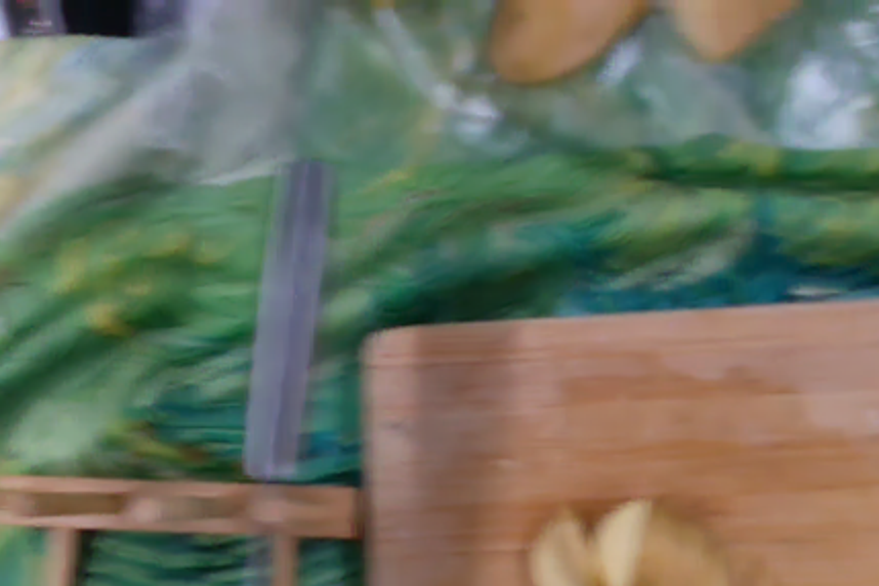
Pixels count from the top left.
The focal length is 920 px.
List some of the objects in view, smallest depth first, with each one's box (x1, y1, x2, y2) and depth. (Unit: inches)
gray metal strip: [244, 162, 332, 482], 16.6 in
clear plastic bag: [158, 0, 316, 180], 16.8 in

